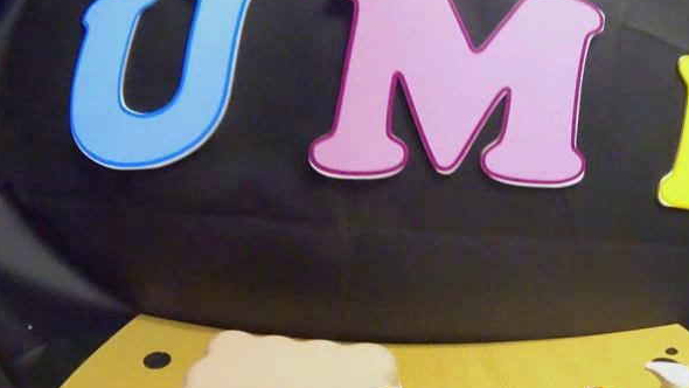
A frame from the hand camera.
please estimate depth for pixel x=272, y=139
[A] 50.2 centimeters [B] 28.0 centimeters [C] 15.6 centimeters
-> [A] 50.2 centimeters
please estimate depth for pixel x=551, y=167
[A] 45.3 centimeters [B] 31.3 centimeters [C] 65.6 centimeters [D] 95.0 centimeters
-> [A] 45.3 centimeters
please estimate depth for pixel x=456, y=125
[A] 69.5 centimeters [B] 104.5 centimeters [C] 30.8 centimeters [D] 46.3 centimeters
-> [D] 46.3 centimeters
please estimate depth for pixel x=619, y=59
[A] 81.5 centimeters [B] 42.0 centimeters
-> [B] 42.0 centimeters
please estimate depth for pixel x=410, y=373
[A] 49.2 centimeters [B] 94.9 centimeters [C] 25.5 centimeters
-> [A] 49.2 centimeters
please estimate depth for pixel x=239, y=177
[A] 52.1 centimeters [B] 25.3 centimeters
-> [A] 52.1 centimeters
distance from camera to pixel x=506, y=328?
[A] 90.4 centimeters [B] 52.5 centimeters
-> [B] 52.5 centimeters
